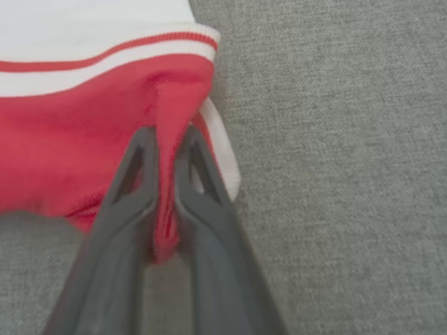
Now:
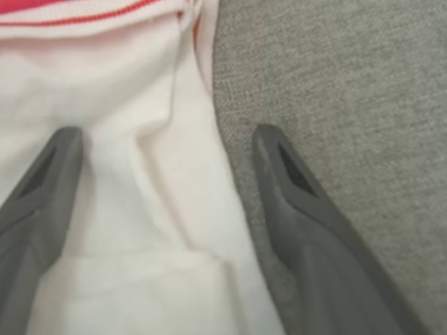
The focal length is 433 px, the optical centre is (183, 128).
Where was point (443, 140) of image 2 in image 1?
[315, 21]
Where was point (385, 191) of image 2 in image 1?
[278, 43]
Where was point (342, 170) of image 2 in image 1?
[255, 33]
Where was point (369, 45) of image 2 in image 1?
out of view
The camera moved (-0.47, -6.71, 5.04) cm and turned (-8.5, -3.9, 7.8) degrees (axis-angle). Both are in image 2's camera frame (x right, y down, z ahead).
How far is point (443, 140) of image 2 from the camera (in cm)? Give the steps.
Same point in image 1: (315, 21)
Lens distortion: small
Without the rotation = (315, 21) rotated by (8.5, 3.9, -7.8) degrees = (334, -74)
Shift in y = -74 - 140 = -214 px
Pixels from centre = -74 - 128 = -202 px
Depth = (focal length * move down - pixels from centre * move ahead) / shift = (433 * (-6.71) - (-202) * 5.04) / (-214) = (-2905.43 - (-1018.08)) / (-214) = -1887.35 / (-214) = 8.8 cm
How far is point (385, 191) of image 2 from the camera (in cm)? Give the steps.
Same point in image 1: (278, 43)
Lens distortion: small
Without the rotation = (278, 43) rotated by (8.5, 3.9, -7.8) degrees = (297, -43)
Shift in y = -43 - 191 = -234 px
Pixels from centre = -43 - 128 = -171 px
Depth = (focal length * move down - pixels from centre * move ahead) / shift = (433 * (-6.71) - (-171) * 5.04) / (-234) = (-2905.43 - (-861.84)) / (-234) = -2043.59 / (-234) = 8.7 cm
